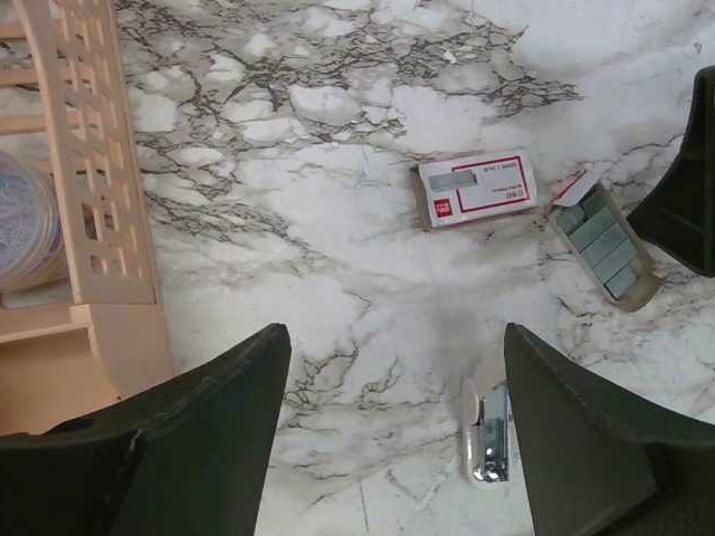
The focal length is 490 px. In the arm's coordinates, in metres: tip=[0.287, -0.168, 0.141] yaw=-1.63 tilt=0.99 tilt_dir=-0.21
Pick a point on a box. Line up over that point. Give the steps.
Box: pixel (478, 187)
Spot straight below the gripper: (352, 330)
Offset right in the image ≈ 0.069 m
Offset up in the image ≈ 0.081 m
Image right, in the arm's axes = (cos(yaw), sin(yaw)) = (cos(-1.63), sin(-1.63)) = (-0.059, -0.998)
Image up, in the arm's axes = (-sin(yaw), cos(yaw)) = (0.998, -0.059)
Move = offset right · image right + offset up · image up = 0.069 · (-0.059, -0.998) + 0.081 · (0.998, -0.059) = (0.077, -0.074) m
Target = tip + move = (0.287, -0.168) + (0.077, -0.074) = (0.364, -0.242) m
Distance to move = √(0.077² + (-0.074)²) = 0.107 m
Lined up before the move (within 0.02 m)? 0.107 ≥ 0.02, so no
